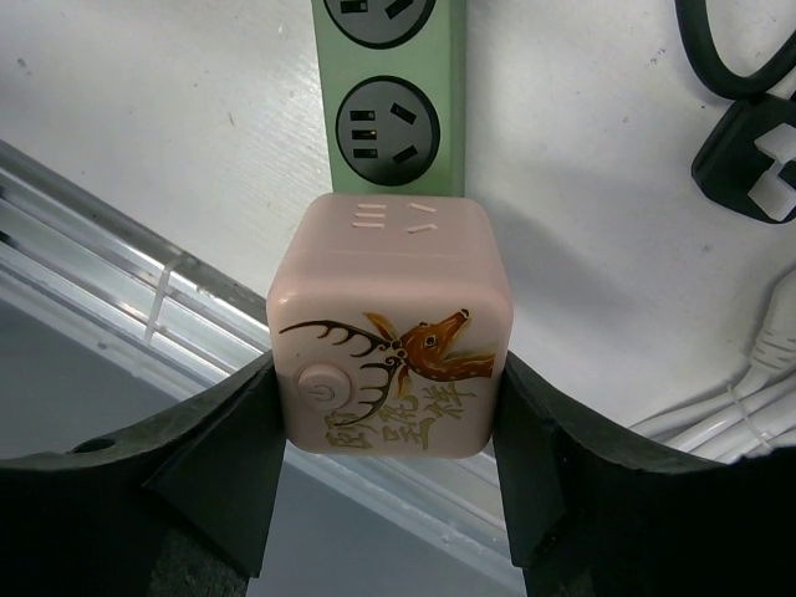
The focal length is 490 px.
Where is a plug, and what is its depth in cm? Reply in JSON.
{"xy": [744, 168], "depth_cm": 15.9}
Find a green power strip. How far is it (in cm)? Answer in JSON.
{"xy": [391, 56], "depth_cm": 15.6}
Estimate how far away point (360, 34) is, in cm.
15.4
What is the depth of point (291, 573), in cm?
37.3
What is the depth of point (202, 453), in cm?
8.4
